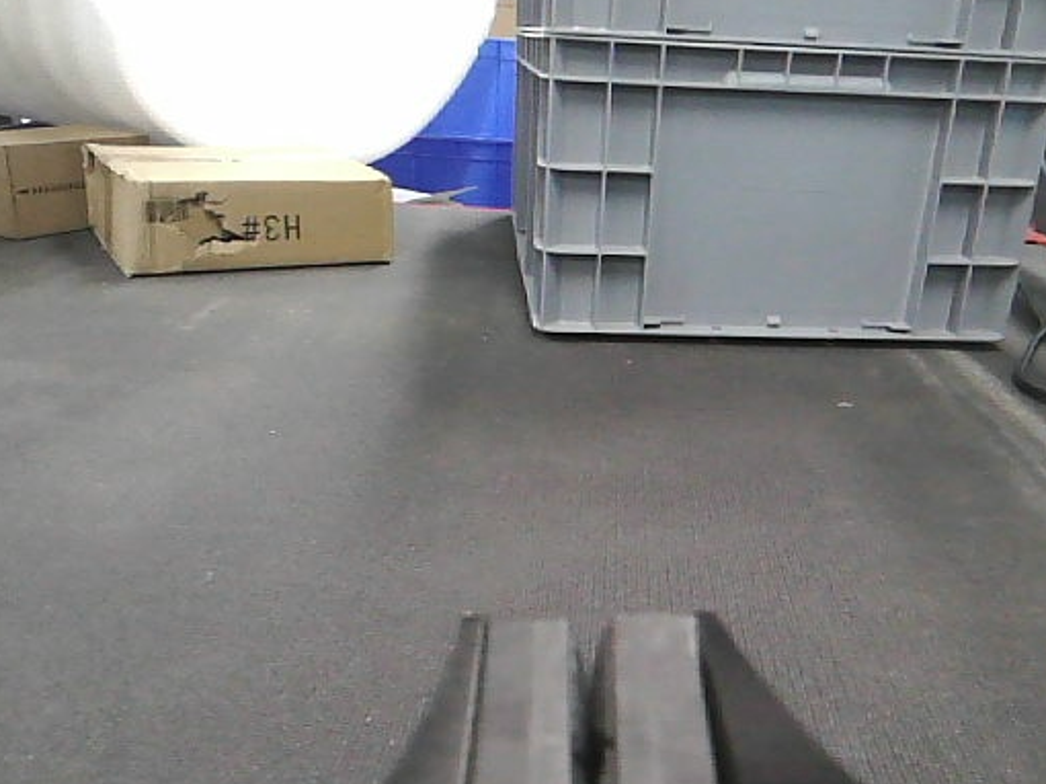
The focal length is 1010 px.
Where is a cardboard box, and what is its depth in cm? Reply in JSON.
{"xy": [175, 210], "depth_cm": 91.3}
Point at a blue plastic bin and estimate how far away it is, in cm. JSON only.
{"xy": [462, 148], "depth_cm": 154.7}
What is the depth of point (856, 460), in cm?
60.6
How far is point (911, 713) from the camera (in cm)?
37.9
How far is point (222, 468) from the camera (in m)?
0.554
